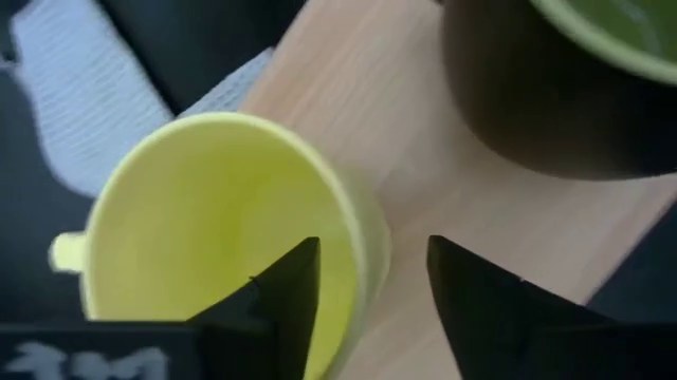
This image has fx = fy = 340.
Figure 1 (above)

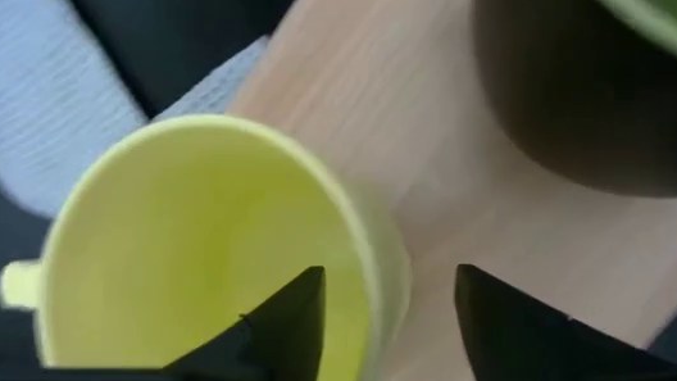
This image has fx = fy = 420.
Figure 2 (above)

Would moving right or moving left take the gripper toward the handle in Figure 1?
left

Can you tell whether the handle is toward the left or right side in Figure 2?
left

